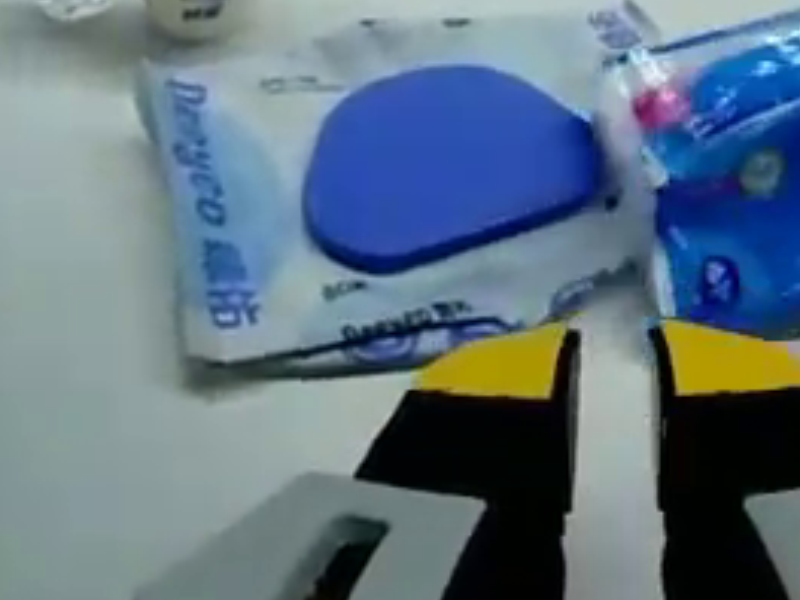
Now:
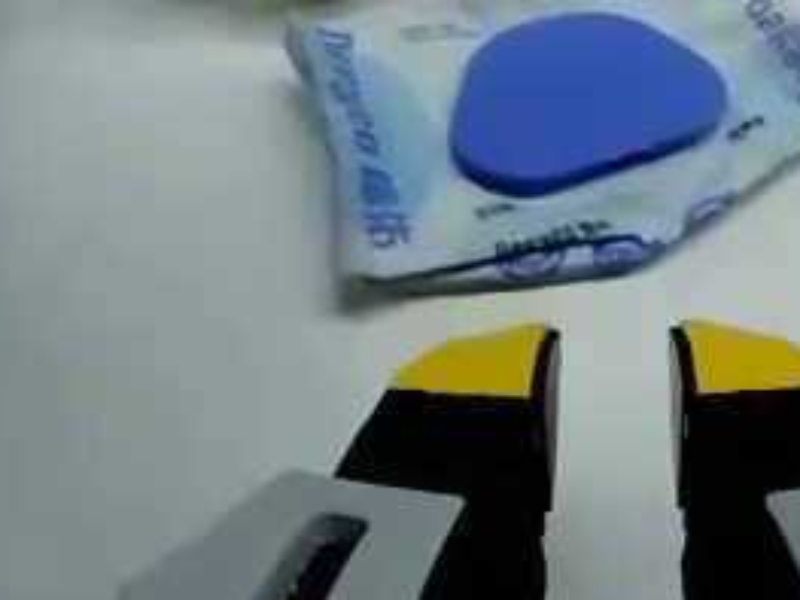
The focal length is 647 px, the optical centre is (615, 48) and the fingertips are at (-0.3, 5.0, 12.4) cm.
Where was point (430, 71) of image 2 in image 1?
[286, 130]
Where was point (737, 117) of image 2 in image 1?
[611, 187]
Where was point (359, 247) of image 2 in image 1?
[201, 328]
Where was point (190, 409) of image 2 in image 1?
[52, 483]
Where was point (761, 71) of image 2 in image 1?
[641, 135]
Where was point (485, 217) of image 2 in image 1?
[335, 297]
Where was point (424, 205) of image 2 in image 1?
[272, 282]
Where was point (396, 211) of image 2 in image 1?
[243, 288]
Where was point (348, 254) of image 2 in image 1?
[190, 335]
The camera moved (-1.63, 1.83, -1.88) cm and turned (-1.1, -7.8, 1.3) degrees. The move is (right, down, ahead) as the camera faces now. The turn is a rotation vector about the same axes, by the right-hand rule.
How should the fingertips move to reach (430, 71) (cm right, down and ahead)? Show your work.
Same point in image 1: (286, 130)
Lens distortion: too large to triangulate
Depth ~ 23.7 cm
Right of the camera ~ -7.0 cm
Down from the camera ~ 0.9 cm
From the fingertips = (right, down, depth) - fingertips = (-7.0, 0.9, 23.7) - (-0.3, 5.0, 12.4) = (-6.7, -4.1, 11.3) cm
Between the fingers? no
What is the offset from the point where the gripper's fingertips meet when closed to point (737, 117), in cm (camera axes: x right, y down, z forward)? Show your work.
Same point in image 1: (611, 187)
Lens distortion: small
Without the rotation = (611, 187) rotated by (1.1, 7.8, -1.3) degrees = (702, 174)
Parallax in y = 174 - 117 = 57 px
Pixels from centre = 174 - 48 = 126 px
Depth = (focal length * move down - pixels from centre * move ahead) / parallax = (647 * 1.83 - 126 * (-1.88)) / 57 = (1184.01 - (-236.88)) / 57 = 1420.89 / 57 = 24.9 cm
Right of the camera = (x - centre x) * depth / focal length = (737 - 615) * 24.9 / 647 = 4.7 cm
Down from the camera = (y - centre y) * depth / focal length = (117 - 48) * 24.9 / 647 = 2.7 cm
From the fingertips = (right, down, depth) - fingertips = (4.7, 2.7, 24.9) - (-0.3, 5.0, 12.4) = (5.0, -2.3, 12.5) cm
Between the fingers? no
